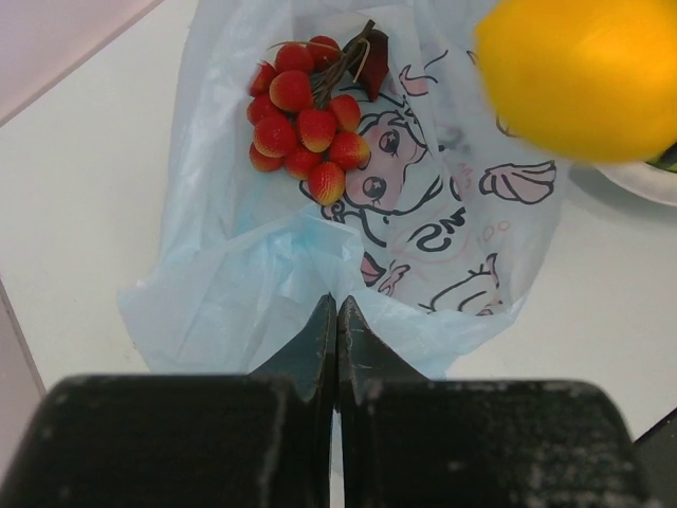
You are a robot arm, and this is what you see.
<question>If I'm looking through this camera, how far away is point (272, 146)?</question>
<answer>Approximately 38.6 centimetres.</answer>
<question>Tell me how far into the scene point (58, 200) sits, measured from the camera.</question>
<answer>Approximately 48.7 centimetres.</answer>
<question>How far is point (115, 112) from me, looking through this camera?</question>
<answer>Approximately 50.9 centimetres.</answer>
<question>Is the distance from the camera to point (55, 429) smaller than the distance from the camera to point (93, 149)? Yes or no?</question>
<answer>Yes.</answer>
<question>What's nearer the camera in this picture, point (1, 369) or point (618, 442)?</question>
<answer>Point (618, 442).</answer>
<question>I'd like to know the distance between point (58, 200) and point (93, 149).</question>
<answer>Approximately 7.3 centimetres.</answer>
